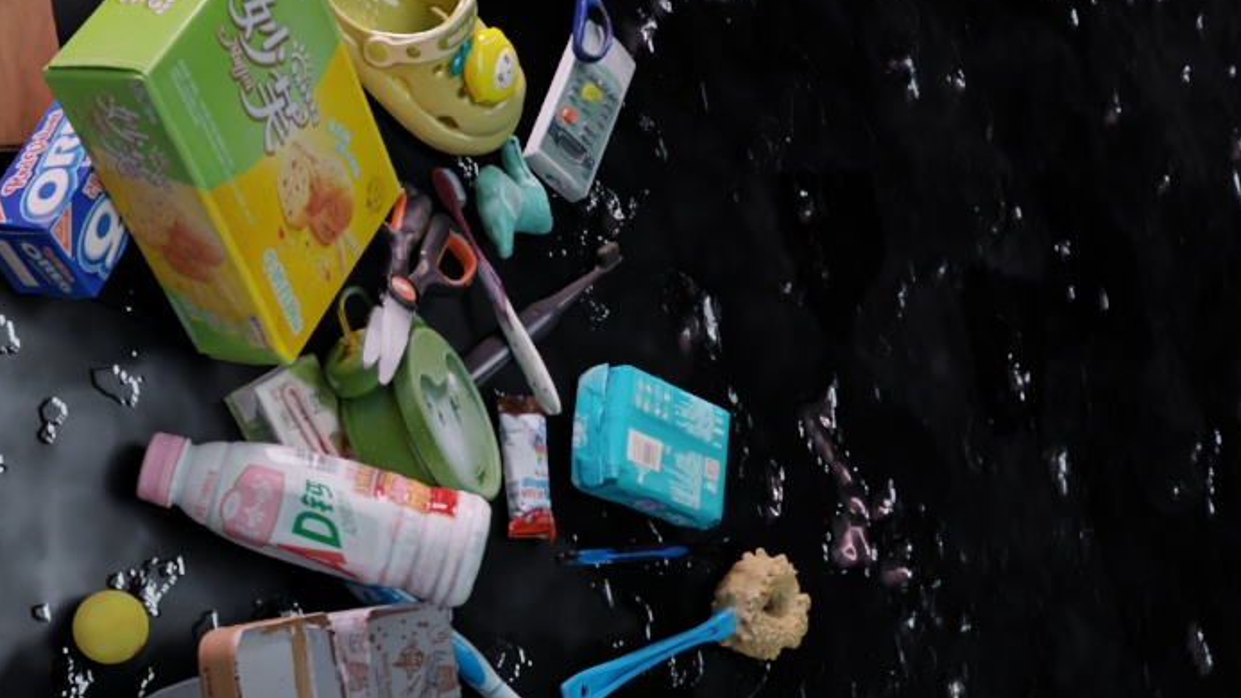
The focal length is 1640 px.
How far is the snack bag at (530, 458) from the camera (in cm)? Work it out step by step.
Edges: (519, 396), (533, 539)
Actual size ≈ 9.8 cm
Size in pixels = √((533 − 519)² + (539 − 396)²) = 144 px
Distance from the camera = focal length × actual size ÷ size in pixels = 1640 × 9.8 ÷ 144 = 111.6 cm
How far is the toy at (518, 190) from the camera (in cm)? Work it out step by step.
Edges: (500, 149), (549, 233)
Actual size ≈ 6.8 cm
Size in pixels = √((549 − 500)² + (233 − 149)²) = 97 px
Distance from the camera = focal length × actual size ÷ size in pixels = 1640 × 6.8 ÷ 97 = 115.0 cm
